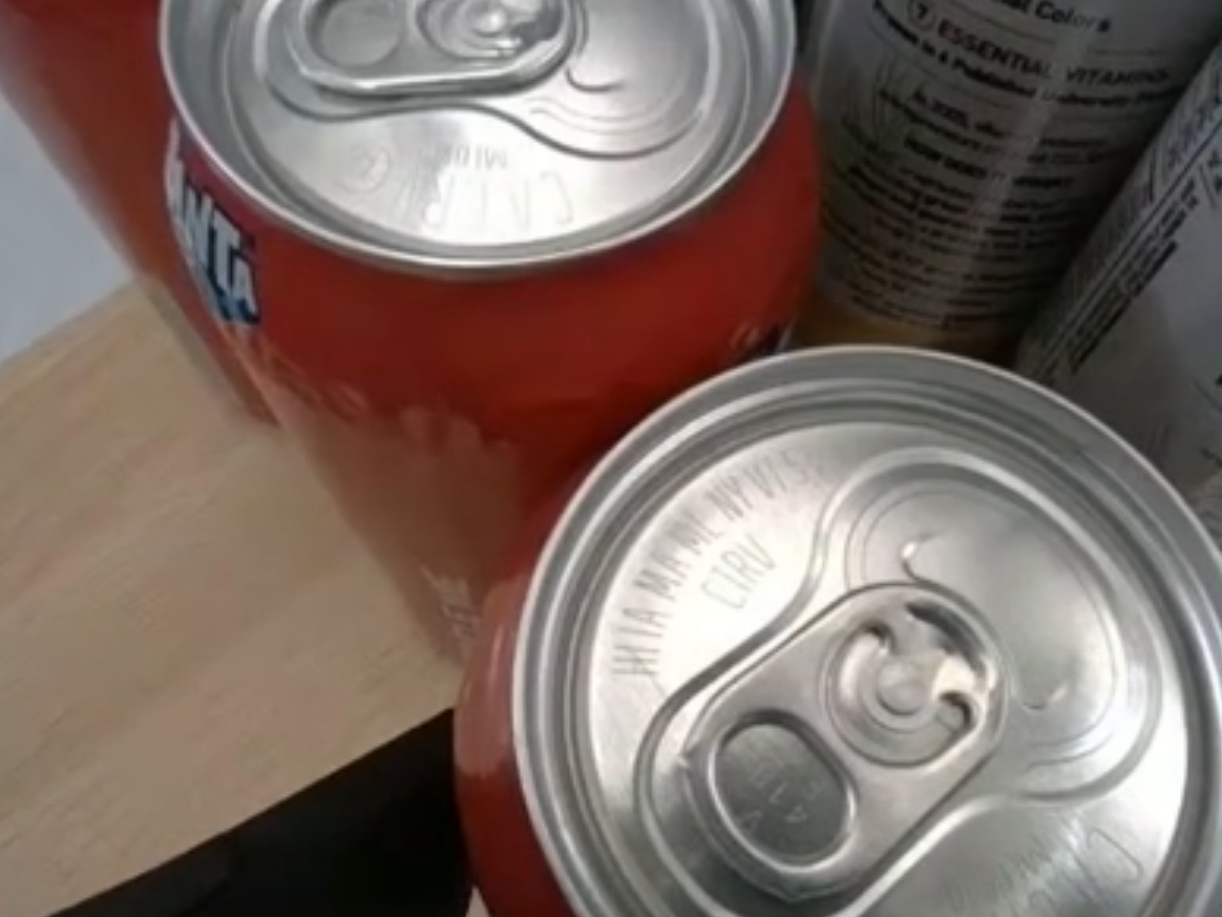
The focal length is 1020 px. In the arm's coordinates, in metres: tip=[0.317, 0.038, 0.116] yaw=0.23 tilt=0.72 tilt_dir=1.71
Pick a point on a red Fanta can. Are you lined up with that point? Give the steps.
Red Fanta can: pixel (892, 738)
Going straight down, the gripper lands at: (790, 752)
Gap right in the image ≈ 0.001 m
Gap up in the image ≈ -0.006 m
Image right, in the arm's axes = (cos(yaw), sin(yaw)) = (cos(0.23), sin(0.23)) = (0.974, 0.228)
Image up, in the arm's axes = (-sin(yaw), cos(yaw)) = (-0.228, 0.974)
Move = gap right × image right + gap up × image up = 0.001 × (0.974, 0.228) + (-0.006) × (-0.228, 0.974) = (0.002, -0.006) m
Target = tip + move = (0.317, 0.038) + (0.002, -0.006) = (0.319, 0.032) m
Distance to move = √(0.002² + (-0.006)²) = 0.006 m
Lined up (within 0.02 m)? 0.006 < 0.02, so yes
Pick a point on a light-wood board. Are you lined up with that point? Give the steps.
Light-wood board: pixel (26, 597)
Going straight down, the gripper lands at: (790, 752)
Gap right in the image ≈ -0.128 m
Gap up in the image ≈ 0.042 m
Image right, in the arm's axes = (cos(yaw), sin(yaw)) = (cos(0.23), sin(0.23)) = (0.974, 0.228)
Image up, in the arm's axes = (-sin(yaw), cos(yaw)) = (-0.228, 0.974)
Move = gap right × image right + gap up × image up = -0.128 × (0.974, 0.228) + 0.042 × (-0.228, 0.974) = (-0.134, 0.012) m
Target = tip + move = (0.317, 0.038) + (-0.134, 0.012) = (0.183, 0.050) m
Distance to move = √((-0.134)² + 0.012²) = 0.135 m
Lined up (within 0.02 m)? 0.135 ≥ 0.02, so no
